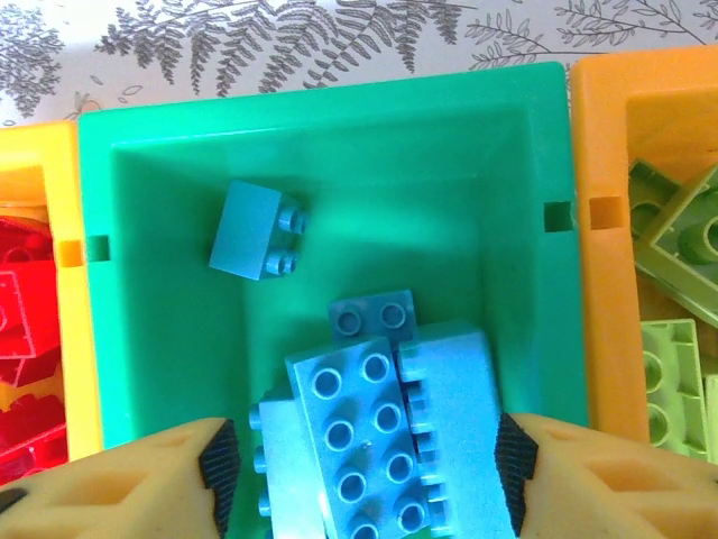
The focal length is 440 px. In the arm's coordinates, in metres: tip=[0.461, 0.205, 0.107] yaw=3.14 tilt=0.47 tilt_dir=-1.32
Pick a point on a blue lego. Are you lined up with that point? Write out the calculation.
Blue lego: at (263, 221)
Going straight down, the gripper lands at: (383, 386)
Error right in the image ~ -0.040 m
Error up in the image ~ 0.054 m
Image right, in the arm's axes = (cos(yaw), sin(yaw)) = (cos(3.14), sin(3.14)) = (-1.000, 0.002)
Image up, in the arm's axes = (-sin(yaw), cos(yaw)) = (-0.002, -1.000)
Move = error right * image right + error up * image up = -0.040 * (-1.000, 0.002) + 0.054 * (-0.002, -1.000) = (0.040, -0.054) m
New position = tip + move = (0.461, 0.205) + (0.040, -0.054) = (0.501, 0.151) m
Length of the move = sqrt(0.040**2 + (-0.054)**2) = 0.067 m
Lined up (within 0.02 m)? 0.067 >= 0.02, so no
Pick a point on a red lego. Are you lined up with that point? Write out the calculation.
Red lego: at (38, 448)
Going straight down, the gripper lands at: (383, 386)
Error right in the image ~ -0.118 m
Error up in the image ~ -0.022 m
Image right, in the arm's axes = (cos(yaw), sin(yaw)) = (cos(3.14), sin(3.14)) = (-1.000, 0.002)
Image up, in the arm's axes = (-sin(yaw), cos(yaw)) = (-0.002, -1.000)
Move = error right * image right + error up * image up = -0.118 * (-1.000, 0.002) + (-0.022) * (-0.002, -1.000) = (0.118, 0.022) m
New position = tip + move = (0.461, 0.205) + (0.118, 0.022) = (0.579, 0.227) m
Length of the move = sqrt(0.118**2 + 0.022**2) = 0.120 m
Lined up (within 0.02 m)? 0.120 >= 0.02, so no
